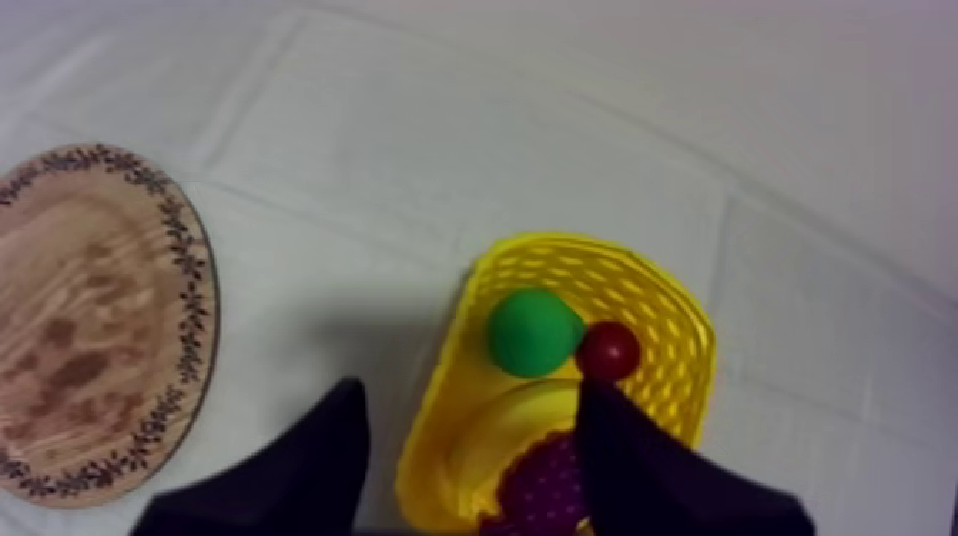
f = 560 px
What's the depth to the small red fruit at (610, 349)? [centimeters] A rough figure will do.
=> 39 centimeters
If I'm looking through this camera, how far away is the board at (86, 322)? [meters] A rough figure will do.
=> 0.35 meters
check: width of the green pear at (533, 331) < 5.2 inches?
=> yes
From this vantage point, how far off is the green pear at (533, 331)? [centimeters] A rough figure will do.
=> 37 centimeters
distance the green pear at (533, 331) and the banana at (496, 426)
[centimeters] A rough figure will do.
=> 8 centimeters
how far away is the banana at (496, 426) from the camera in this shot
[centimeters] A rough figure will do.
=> 39 centimeters
